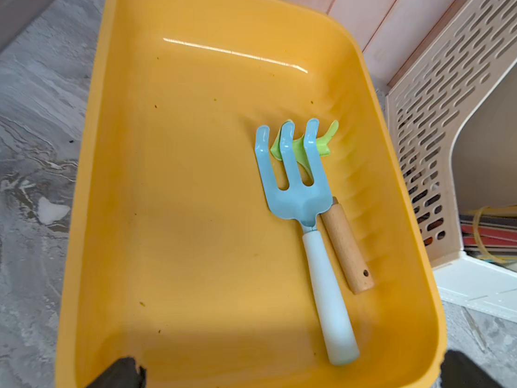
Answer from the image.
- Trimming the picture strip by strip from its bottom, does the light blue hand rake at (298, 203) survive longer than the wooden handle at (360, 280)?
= yes
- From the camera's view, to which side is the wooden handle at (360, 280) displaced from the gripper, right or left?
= right
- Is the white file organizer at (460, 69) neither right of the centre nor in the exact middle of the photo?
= no
